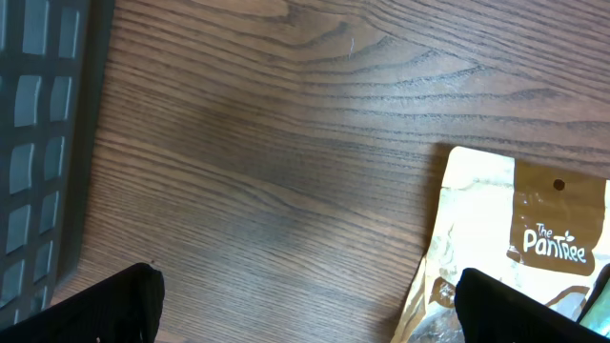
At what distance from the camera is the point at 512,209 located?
19.3 centimetres

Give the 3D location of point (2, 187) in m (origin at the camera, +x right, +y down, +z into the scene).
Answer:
(-0.151, 0.007, 0.152)

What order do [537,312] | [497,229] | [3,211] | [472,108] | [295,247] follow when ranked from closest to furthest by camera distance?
[537,312]
[3,211]
[497,229]
[472,108]
[295,247]

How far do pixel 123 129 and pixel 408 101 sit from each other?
210mm

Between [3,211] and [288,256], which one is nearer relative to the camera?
[3,211]

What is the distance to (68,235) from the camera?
23.7 cm

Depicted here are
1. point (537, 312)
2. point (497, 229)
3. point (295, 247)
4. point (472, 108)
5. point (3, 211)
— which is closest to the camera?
point (537, 312)

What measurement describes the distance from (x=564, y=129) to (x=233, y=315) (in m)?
0.291

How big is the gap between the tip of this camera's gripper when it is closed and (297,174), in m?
0.140

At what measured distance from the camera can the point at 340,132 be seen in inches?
8.76

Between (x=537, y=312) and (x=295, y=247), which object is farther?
(x=295, y=247)

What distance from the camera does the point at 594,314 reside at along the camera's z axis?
0.736 ft

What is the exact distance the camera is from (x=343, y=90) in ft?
0.707

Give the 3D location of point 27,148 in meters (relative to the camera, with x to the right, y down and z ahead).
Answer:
(-0.146, -0.013, 0.160)

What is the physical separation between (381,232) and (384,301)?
62mm

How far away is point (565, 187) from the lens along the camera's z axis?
0.665 feet

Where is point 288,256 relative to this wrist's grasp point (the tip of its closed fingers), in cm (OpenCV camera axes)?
(-1.4, 3.4, 15.3)

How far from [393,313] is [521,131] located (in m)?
0.170

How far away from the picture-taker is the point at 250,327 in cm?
26.6

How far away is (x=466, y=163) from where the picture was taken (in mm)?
198

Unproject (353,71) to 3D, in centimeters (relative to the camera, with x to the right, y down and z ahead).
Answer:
(3.2, -6.9, 21.2)

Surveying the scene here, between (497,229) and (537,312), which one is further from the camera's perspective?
(497,229)

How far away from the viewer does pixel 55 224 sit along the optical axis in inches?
7.93

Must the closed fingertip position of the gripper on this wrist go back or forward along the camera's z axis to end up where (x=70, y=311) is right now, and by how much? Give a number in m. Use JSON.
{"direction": "back", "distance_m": 0.032}

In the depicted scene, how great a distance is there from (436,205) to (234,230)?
6.12 inches

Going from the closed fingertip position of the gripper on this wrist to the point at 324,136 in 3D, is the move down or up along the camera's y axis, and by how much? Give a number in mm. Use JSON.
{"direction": "up", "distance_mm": 59}
